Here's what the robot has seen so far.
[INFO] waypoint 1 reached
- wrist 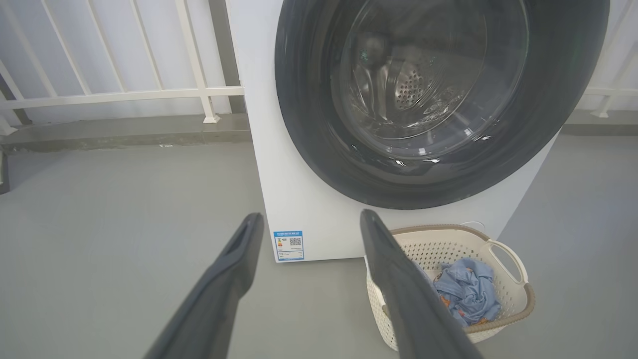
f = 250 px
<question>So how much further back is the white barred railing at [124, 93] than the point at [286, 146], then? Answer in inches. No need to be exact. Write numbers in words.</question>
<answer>Twenty-four inches</answer>
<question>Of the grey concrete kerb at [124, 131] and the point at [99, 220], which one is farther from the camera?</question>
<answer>The grey concrete kerb at [124, 131]</answer>
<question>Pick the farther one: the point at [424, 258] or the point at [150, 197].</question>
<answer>The point at [150, 197]</answer>
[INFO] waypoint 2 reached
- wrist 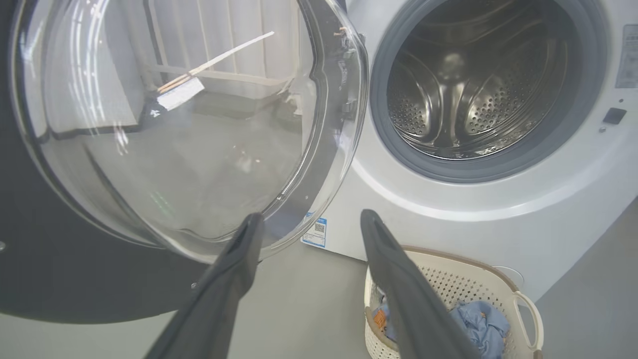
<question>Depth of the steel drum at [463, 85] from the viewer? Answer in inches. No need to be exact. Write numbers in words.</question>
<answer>Sixteen inches</answer>
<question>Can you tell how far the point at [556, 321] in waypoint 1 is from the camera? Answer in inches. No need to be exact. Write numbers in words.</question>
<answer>Twenty inches</answer>
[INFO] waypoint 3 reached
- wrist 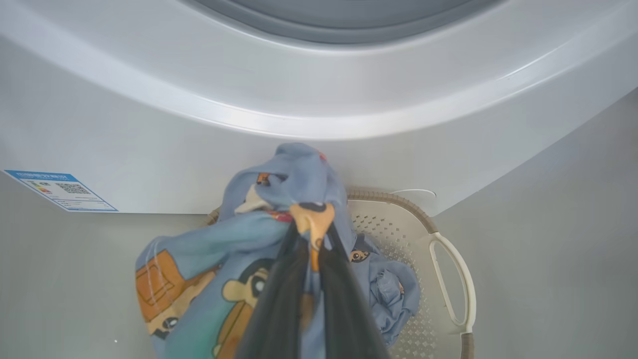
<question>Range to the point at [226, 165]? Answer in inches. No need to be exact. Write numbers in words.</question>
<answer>Ten inches</answer>
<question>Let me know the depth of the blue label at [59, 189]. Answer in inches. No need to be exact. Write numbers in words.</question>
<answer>Eleven inches</answer>
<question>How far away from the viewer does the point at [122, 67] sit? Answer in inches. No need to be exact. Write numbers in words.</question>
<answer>Six inches</answer>
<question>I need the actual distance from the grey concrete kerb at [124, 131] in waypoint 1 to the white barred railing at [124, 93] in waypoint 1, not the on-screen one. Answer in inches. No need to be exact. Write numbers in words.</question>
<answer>Seven inches</answer>
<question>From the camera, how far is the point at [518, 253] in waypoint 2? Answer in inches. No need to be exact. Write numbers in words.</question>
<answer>Nineteen inches</answer>
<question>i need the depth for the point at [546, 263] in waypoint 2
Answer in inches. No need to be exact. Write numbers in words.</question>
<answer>Eighteen inches</answer>
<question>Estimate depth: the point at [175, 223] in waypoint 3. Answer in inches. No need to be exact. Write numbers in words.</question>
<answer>Fourteen inches</answer>
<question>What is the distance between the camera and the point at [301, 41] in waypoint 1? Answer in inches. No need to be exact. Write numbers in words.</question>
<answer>Thirteen inches</answer>
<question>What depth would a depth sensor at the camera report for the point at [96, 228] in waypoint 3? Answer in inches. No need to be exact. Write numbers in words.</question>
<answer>Thirteen inches</answer>
